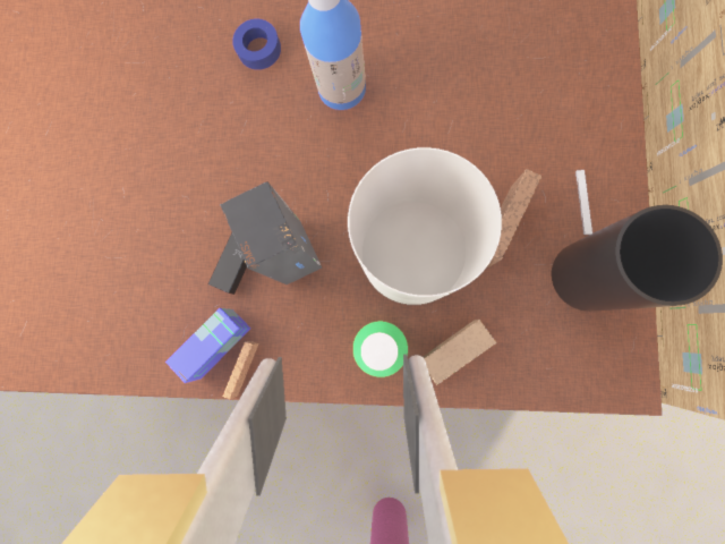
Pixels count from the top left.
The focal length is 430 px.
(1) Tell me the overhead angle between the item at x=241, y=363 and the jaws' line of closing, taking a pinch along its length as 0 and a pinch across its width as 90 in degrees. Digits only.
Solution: 68
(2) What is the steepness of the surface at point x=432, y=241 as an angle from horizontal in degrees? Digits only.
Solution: 0
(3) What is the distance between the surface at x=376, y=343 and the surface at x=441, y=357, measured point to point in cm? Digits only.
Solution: 13.1
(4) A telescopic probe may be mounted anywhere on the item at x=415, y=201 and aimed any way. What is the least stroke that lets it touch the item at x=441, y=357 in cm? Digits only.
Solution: 4.2
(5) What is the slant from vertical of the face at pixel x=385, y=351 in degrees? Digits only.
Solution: 90
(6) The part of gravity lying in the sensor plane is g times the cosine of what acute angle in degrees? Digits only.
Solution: 82
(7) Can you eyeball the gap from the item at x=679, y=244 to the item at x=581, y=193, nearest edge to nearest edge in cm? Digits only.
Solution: 0.7
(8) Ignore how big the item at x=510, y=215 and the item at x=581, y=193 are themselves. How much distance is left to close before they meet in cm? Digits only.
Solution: 6.1
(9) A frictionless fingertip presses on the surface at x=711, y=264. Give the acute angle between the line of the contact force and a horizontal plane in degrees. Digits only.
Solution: 1
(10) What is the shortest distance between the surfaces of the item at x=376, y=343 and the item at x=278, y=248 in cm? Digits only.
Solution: 8.8
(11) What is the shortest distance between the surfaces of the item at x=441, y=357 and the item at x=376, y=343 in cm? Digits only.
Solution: 1.9
